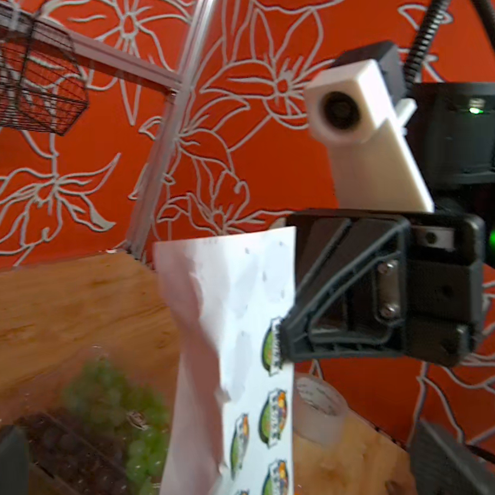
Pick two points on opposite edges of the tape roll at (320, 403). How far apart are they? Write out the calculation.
Physical size ≈ 8.8 cm
Edges: (308, 439), (325, 382)
Apparent size = √((325 - 308)² + (439 - 382)²) = 59 px
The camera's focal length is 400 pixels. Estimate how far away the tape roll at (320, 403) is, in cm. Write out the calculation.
Depth = focal length × physical size / apparent size = 400 × 8.8 / 59 = 59.7 cm
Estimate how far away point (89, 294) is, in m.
0.723
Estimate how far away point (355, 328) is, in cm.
20.9
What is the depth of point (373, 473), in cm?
56.2
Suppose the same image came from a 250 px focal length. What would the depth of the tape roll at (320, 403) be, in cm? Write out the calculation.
Depth = focal length × physical size / apparent size = 250 × 8.8 / 59 = 37.3 cm
